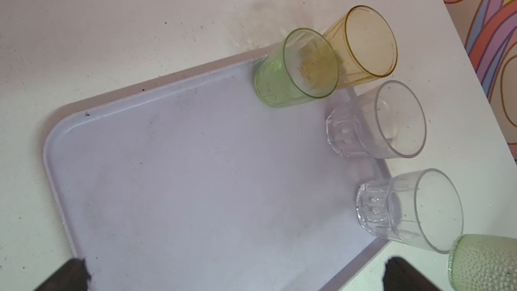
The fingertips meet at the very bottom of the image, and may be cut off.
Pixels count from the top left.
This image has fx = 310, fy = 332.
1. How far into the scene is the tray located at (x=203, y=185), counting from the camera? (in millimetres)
318 millimetres
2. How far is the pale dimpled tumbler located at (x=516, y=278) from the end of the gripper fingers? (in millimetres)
256 millimetres
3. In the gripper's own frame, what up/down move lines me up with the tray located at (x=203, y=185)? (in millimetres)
126 millimetres down
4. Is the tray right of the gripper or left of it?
left
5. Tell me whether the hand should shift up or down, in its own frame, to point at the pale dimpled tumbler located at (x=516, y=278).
down
